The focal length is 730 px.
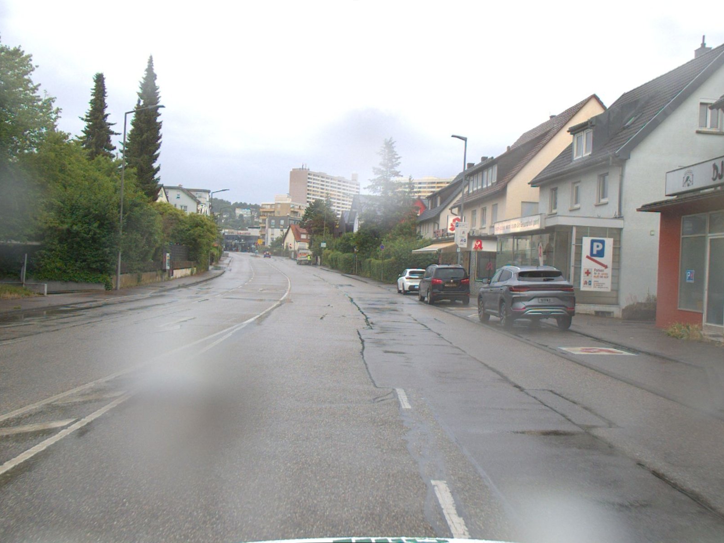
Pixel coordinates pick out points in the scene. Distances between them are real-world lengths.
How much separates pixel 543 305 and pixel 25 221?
19634 mm

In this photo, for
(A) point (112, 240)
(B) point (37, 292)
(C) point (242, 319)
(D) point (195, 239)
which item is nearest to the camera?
(C) point (242, 319)

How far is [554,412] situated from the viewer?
320 inches

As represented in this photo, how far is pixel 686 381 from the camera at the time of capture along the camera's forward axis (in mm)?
10853

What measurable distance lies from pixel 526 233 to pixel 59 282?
22563 millimetres

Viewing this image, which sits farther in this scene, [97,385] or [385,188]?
[385,188]

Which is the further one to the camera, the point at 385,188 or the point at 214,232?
the point at 385,188

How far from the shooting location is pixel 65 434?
264 inches

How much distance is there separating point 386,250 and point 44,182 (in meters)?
41.4

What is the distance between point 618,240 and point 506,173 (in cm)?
1980

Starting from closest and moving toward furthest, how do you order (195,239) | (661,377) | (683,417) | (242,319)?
(683,417)
(661,377)
(242,319)
(195,239)

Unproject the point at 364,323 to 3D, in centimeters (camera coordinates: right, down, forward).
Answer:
(7, 140, 2059)

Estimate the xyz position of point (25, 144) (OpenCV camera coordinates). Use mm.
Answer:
(-11306, -4057, 24364)

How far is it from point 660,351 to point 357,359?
20.5 ft

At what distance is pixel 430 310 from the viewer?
2770 centimetres

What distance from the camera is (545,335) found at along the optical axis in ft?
58.0

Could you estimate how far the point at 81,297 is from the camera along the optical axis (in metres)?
28.2

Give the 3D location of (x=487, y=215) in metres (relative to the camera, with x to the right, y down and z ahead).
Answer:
(8.52, -3.64, 49.89)

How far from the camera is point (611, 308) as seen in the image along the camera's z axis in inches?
1132

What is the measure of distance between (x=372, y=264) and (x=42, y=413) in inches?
2461

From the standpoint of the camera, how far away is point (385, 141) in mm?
79818

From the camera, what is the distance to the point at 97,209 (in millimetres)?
34307

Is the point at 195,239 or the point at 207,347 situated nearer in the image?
the point at 207,347
